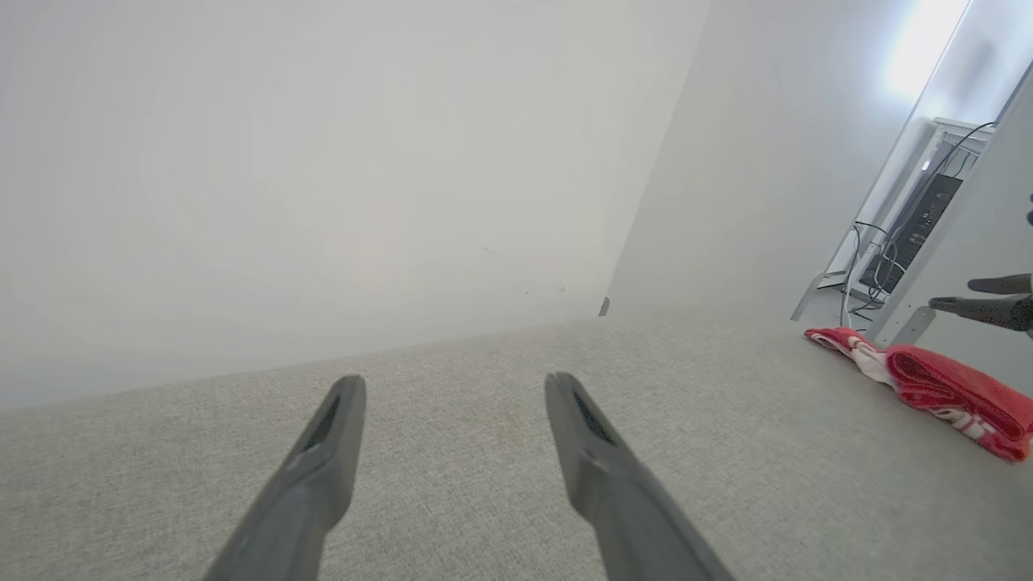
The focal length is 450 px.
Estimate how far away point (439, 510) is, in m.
0.211
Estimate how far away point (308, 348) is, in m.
0.487
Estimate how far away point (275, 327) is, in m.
0.455
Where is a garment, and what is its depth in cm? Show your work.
Position in the image: (956, 392)
Edges: (912, 407), (939, 354)
Size in the image = √((939 − 912)² + (407 − 354)²) = 59 px
Real size ≈ 5.1 cm
Distance = focal length × real size ÷ size in the image = 450 × 5.1 ÷ 59 = 38.9 cm
